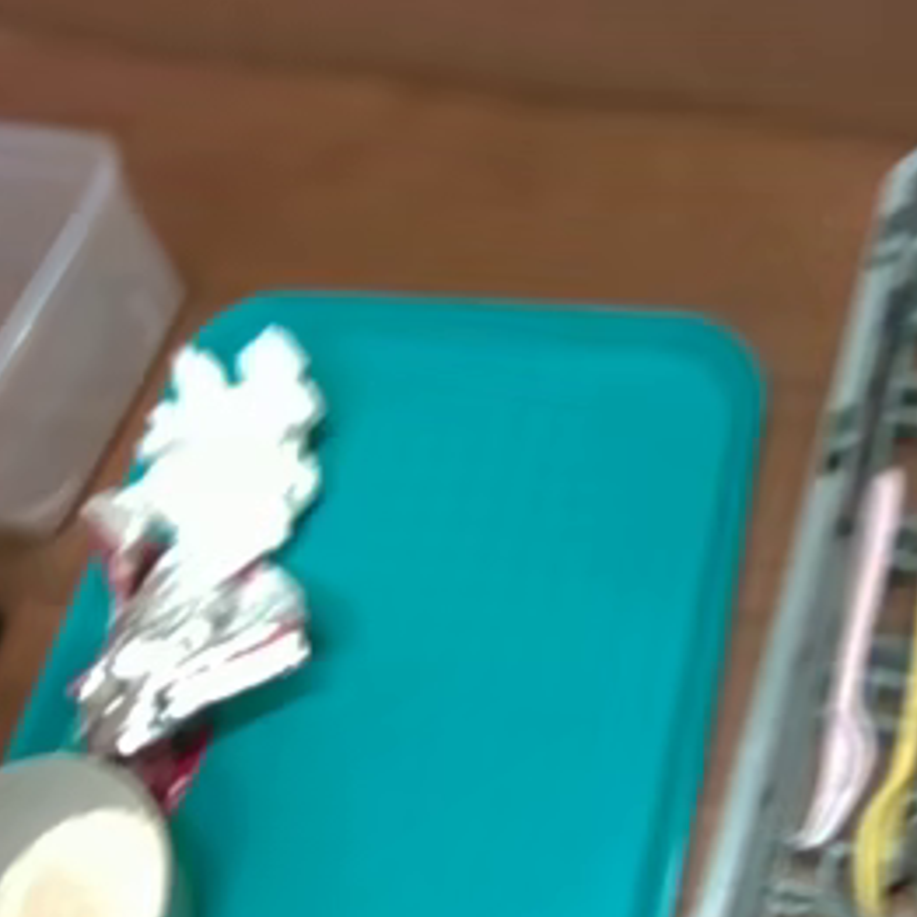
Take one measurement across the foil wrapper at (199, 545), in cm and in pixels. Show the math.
Actual size ≈ 20.0 cm
Edges: (186, 773), (210, 357)
Size in the image = √((210 − 186)² + (773 − 357)²) = 417 px
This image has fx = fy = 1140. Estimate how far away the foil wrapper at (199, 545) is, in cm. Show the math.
Depth = focal length × actual size ÷ size in the image = 1140 × 20.0 ÷ 417 = 54.7 cm
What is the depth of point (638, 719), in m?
0.471
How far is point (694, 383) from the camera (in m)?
0.540
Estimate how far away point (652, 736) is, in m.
0.467
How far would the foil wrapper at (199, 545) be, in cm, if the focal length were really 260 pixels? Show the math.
Depth = focal length × actual size ÷ size in the image = 260 × 20.0 ÷ 417 = 12.5 cm
